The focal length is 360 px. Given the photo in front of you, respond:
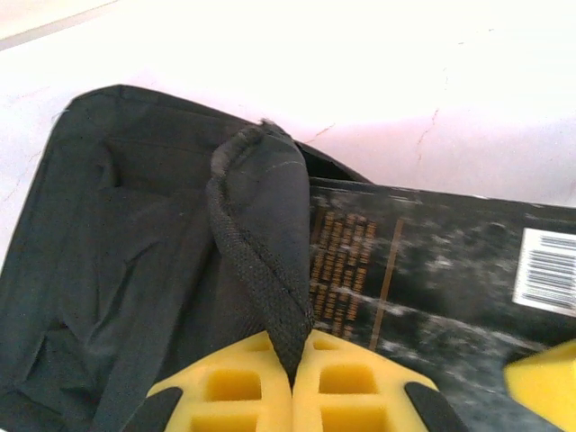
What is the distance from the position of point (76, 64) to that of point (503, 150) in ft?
1.869

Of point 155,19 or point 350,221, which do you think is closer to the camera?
point 350,221

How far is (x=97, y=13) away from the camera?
51.3cm

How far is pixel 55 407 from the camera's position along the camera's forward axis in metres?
0.327

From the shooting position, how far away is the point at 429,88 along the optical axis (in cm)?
42.8

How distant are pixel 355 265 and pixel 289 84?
1.024ft

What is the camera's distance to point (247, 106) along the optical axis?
448mm

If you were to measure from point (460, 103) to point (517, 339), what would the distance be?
330 mm

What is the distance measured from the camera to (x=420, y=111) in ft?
1.385

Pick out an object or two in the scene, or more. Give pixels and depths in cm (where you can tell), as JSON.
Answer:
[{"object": "black book", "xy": [432, 261], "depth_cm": 19.3}, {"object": "student bag", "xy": [135, 252]}]

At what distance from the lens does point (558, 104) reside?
406 millimetres

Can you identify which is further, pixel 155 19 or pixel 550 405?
pixel 155 19

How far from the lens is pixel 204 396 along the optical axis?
64 millimetres

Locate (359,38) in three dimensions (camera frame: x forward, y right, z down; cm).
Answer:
(45.5, 9.2, -22.9)

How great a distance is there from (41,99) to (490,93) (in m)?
0.587

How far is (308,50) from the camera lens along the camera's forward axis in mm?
458

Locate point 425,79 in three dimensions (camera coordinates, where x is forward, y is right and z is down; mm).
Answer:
(431, 168, -167)
